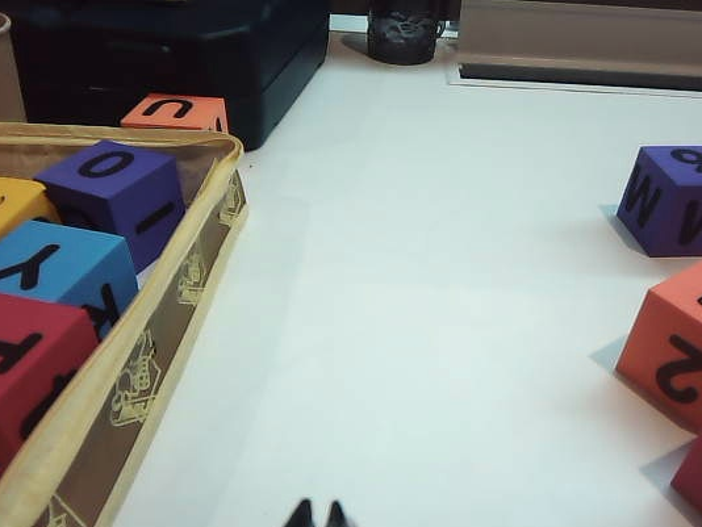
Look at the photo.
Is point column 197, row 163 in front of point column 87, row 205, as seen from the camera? No
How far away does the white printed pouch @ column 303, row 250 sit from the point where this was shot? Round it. No white printed pouch in view
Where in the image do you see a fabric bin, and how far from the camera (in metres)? column 143, row 364, 0.25m
